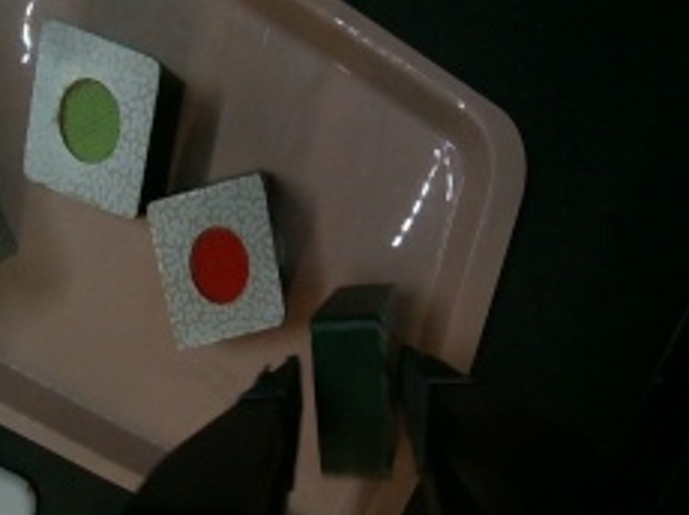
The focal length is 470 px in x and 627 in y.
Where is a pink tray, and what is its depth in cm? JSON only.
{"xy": [387, 166], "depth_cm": 16.6}
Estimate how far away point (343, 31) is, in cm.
14.7
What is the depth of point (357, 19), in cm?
14.7
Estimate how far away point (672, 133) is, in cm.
16.2
